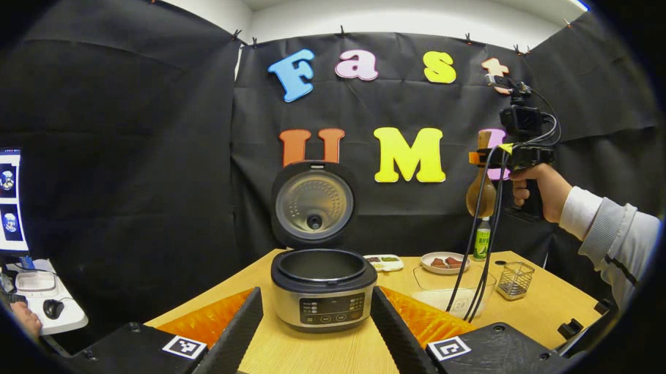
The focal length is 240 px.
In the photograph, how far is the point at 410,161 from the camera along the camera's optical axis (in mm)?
1049

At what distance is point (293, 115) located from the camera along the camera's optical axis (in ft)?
3.629

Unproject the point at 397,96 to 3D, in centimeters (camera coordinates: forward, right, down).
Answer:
(104.9, 32.2, -51.3)

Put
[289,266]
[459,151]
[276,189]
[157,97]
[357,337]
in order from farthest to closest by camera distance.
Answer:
[459,151]
[157,97]
[276,189]
[289,266]
[357,337]

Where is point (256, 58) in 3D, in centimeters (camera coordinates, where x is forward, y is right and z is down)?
(110.8, -43.5, -84.8)

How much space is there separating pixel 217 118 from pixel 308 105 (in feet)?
1.501

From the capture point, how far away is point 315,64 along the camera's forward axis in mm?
1085

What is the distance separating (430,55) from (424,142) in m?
0.581

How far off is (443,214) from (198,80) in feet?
4.507

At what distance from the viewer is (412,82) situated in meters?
1.031

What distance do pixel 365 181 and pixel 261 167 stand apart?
1.671ft

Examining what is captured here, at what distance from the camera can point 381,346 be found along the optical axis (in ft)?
1.103

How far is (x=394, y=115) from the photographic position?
1.058m

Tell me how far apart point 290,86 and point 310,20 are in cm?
76.3

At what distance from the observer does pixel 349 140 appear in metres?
1.085

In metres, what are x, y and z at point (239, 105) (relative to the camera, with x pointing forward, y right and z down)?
(1.084, -0.489, -0.492)

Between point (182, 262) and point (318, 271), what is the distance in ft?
2.364

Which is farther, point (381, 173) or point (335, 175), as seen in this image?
point (381, 173)

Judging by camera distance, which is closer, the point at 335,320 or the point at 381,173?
the point at 335,320

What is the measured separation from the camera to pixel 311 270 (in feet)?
1.594

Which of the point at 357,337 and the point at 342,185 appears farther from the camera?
the point at 342,185

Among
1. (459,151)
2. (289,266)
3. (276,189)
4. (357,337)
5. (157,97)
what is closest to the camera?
(357,337)

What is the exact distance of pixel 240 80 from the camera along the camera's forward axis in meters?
1.092
